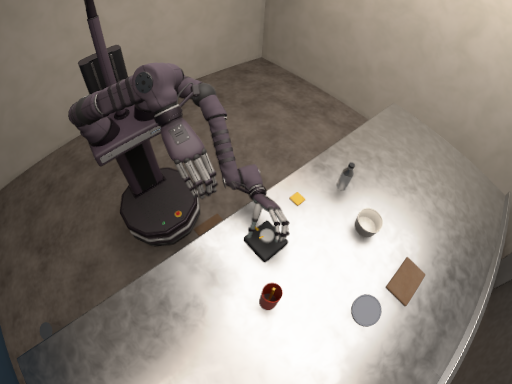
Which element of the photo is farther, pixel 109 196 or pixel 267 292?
pixel 109 196

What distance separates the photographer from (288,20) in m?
2.885

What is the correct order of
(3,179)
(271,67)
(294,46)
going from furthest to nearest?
(271,67)
(294,46)
(3,179)

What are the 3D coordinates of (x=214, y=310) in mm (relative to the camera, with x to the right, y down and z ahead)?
(-136, 389, 765)

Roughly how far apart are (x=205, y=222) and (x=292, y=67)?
266.0 centimetres

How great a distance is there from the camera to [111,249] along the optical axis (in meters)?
1.746

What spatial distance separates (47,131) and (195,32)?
214.2 cm

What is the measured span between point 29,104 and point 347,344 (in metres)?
3.222

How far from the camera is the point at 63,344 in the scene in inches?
24.19

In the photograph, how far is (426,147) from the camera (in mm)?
1314

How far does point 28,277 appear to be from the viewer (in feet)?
4.884

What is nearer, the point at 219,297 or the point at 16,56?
the point at 219,297

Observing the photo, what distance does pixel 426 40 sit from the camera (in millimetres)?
1748

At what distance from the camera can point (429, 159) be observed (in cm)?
125.2

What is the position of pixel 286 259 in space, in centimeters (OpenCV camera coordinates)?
(10.9, 24.2, 88.6)

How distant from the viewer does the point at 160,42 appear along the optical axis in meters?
2.476

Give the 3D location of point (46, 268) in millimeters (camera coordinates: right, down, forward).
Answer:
(-1775, 648, 1569)

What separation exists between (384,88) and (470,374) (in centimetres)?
287.9

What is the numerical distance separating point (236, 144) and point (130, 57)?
1624 millimetres

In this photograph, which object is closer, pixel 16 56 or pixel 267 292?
pixel 267 292

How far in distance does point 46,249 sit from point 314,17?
3.813 m

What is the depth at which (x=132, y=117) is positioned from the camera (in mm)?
1148

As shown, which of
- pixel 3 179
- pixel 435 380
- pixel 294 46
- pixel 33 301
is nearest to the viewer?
pixel 435 380
